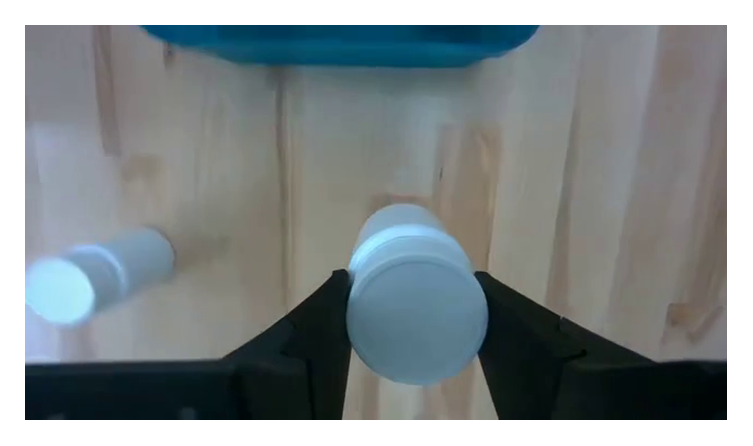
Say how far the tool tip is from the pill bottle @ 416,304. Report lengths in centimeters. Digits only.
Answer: 2.2
